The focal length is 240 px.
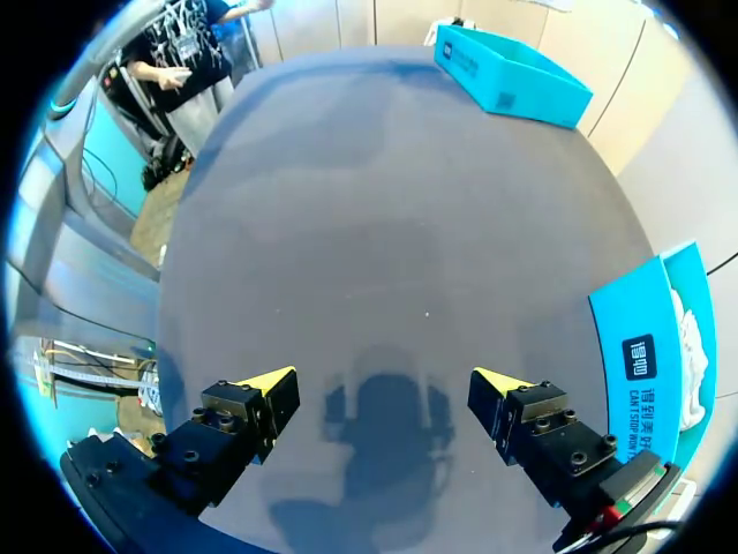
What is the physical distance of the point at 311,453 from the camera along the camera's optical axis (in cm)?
20.5

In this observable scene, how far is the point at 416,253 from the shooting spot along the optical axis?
0.278 m

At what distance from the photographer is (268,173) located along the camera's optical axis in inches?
12.93

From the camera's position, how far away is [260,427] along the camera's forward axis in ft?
0.216

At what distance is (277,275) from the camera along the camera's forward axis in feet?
0.890

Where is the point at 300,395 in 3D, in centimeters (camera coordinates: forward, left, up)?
(22.7, 9.0, -11.8)

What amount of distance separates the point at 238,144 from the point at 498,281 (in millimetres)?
523

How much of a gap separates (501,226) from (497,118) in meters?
0.298

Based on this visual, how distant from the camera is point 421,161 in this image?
0.329 m

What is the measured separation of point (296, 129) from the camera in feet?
1.201

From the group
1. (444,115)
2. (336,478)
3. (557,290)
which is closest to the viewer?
(336,478)

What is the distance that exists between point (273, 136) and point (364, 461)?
52.6 cm

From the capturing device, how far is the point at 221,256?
281 millimetres

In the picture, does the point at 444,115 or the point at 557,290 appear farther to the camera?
the point at 444,115

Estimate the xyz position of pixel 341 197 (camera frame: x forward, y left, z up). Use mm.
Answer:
(306, 58, 114)

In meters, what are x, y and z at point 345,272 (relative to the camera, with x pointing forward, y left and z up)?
(0.271, 0.045, 0.012)

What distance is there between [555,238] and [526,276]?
93 millimetres

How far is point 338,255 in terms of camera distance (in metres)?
0.278

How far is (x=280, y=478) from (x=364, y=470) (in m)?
0.102

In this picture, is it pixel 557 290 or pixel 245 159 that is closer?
pixel 557 290

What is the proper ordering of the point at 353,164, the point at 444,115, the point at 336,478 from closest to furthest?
1. the point at 336,478
2. the point at 353,164
3. the point at 444,115

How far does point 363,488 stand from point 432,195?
36.8 cm
